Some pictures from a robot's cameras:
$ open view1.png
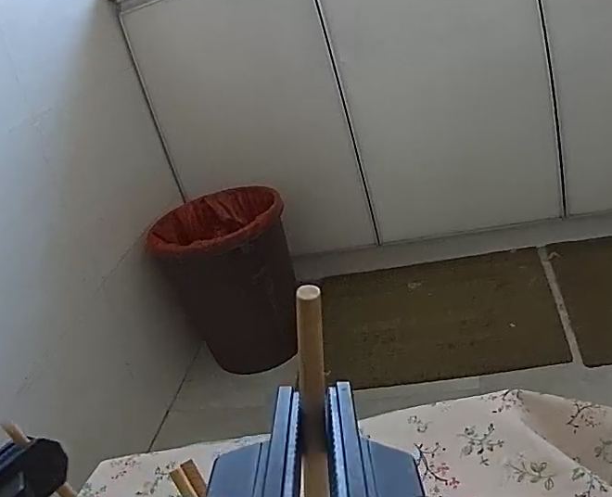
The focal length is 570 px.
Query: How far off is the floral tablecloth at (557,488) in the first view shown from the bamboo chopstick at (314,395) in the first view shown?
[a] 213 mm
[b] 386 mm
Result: b
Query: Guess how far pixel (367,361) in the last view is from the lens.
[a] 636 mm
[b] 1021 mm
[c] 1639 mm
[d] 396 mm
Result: b
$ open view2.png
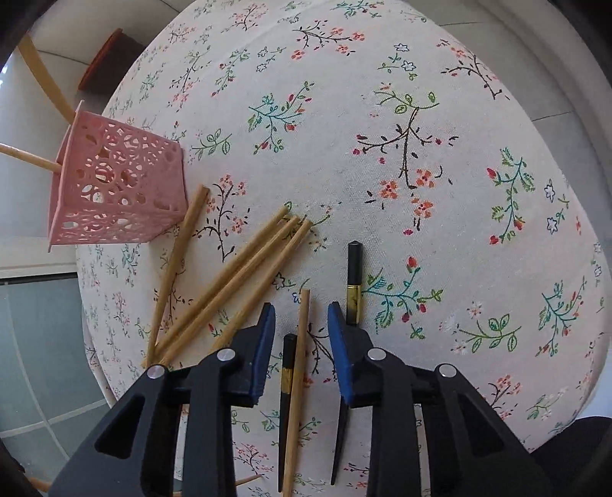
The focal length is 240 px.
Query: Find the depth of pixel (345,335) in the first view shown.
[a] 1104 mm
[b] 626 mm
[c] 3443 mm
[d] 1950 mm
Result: a
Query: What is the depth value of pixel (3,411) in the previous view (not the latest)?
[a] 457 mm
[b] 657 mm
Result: b
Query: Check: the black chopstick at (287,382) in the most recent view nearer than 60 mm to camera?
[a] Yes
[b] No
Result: b
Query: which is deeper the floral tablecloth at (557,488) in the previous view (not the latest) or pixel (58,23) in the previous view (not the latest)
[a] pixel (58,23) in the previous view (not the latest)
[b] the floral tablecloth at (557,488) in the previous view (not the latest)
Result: a
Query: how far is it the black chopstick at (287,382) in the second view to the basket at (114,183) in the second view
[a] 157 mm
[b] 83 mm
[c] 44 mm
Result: a
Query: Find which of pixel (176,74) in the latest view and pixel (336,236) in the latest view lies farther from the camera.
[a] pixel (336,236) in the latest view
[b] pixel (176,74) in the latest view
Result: b
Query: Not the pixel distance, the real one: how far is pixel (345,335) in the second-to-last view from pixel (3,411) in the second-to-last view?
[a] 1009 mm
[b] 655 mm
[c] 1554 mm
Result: b
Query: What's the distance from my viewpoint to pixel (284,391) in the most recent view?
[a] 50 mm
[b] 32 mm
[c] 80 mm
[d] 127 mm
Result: d
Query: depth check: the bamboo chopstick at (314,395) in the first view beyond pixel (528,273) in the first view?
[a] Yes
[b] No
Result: b
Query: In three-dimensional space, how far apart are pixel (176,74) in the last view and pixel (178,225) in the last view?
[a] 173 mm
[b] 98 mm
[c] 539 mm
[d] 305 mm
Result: a
